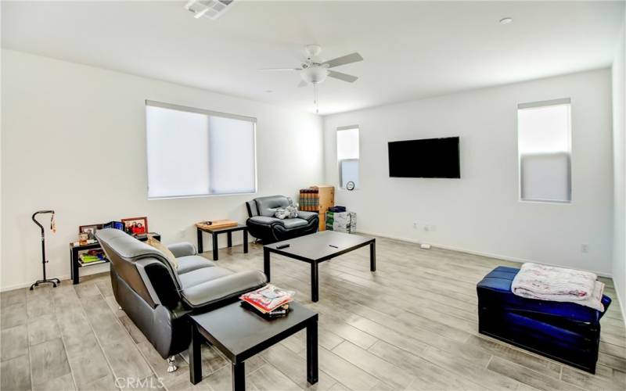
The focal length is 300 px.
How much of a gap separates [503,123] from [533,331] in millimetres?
3505

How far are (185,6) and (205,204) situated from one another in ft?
10.9

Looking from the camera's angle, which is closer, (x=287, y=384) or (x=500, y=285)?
(x=287, y=384)

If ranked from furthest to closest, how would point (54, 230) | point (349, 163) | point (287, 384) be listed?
1. point (349, 163)
2. point (54, 230)
3. point (287, 384)

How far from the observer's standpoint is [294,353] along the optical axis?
2262 mm

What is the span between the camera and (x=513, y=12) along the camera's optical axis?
8.50ft

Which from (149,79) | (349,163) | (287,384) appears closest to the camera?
(287,384)

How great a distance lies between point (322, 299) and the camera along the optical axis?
125 inches

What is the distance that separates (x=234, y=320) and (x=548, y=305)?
222 centimetres

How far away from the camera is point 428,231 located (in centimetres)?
561

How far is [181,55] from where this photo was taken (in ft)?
11.6

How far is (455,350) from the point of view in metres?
2.28

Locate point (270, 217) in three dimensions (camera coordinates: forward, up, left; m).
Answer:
(5.63, -0.41, 0.81)

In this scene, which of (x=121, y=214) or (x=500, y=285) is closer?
(x=500, y=285)

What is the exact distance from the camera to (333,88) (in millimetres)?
4906

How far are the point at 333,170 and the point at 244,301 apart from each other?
5422 mm

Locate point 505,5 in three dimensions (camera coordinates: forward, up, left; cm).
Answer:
(249, 160, -163)

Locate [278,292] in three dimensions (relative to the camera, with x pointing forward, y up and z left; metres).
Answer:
(2.07, -0.68, 0.24)

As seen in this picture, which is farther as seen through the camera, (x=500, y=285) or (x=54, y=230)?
(x=54, y=230)

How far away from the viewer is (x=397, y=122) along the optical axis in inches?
234

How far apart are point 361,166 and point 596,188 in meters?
3.85

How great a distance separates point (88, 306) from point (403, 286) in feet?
11.2

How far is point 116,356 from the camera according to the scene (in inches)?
86.5
